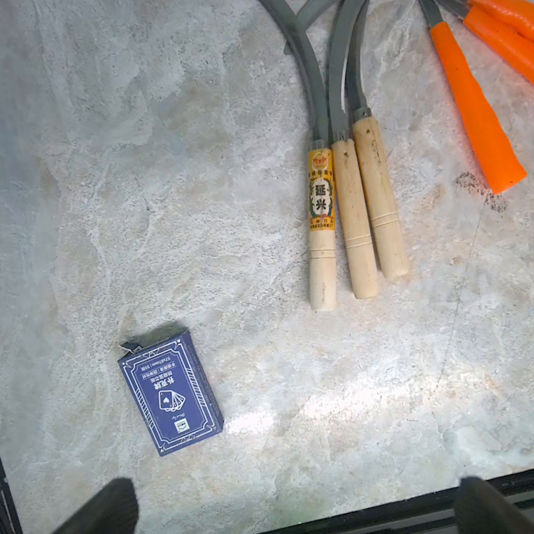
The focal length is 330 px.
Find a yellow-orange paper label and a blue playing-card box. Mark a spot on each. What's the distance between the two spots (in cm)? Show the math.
Yellow-orange paper label: at (322, 185), depth ≈ 27.9 cm
Blue playing-card box: at (170, 388), depth ≈ 29.1 cm
Offset across the image ≈ 20.9 cm
Depth offset = 29.1 - 27.9 = 1.2 cm
Distance = sqrt(offset across the image^2 + depth offset^2) = sqrt(20.9^2 + 1.2^2) = 20.9 cm
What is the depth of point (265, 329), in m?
0.312
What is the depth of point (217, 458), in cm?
32.4
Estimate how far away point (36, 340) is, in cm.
29.8
